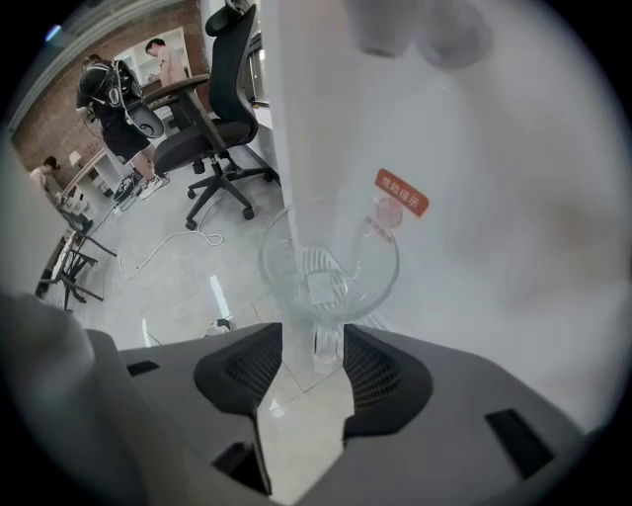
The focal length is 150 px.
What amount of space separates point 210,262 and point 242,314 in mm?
339

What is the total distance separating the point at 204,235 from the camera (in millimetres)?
775

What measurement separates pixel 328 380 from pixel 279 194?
1.04 m

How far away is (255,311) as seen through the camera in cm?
58.7

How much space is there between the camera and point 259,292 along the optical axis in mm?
632

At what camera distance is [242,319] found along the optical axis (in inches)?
22.24

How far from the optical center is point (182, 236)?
76.8 centimetres

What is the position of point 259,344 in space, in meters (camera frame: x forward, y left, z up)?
(0.076, 0.033, -0.056)

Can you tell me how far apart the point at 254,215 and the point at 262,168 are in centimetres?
41.5

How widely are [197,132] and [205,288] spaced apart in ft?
2.33

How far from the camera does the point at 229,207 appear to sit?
89.1 centimetres

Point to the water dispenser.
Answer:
(474, 198)

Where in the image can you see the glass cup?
(328, 265)

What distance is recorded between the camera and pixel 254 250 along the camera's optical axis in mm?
737

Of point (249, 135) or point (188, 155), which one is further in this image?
point (249, 135)

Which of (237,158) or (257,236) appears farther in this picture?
(237,158)

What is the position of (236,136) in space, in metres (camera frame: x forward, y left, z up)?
(0.593, 0.396, 0.563)

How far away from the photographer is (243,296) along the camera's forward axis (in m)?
0.61

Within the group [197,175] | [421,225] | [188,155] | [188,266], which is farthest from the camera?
[197,175]
